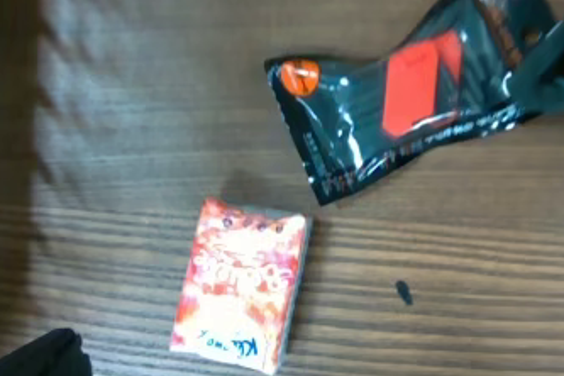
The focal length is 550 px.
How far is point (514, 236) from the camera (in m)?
0.277
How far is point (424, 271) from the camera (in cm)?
27.7
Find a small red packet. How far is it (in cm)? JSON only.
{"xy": [244, 275], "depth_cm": 24.6}
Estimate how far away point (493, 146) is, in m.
0.282
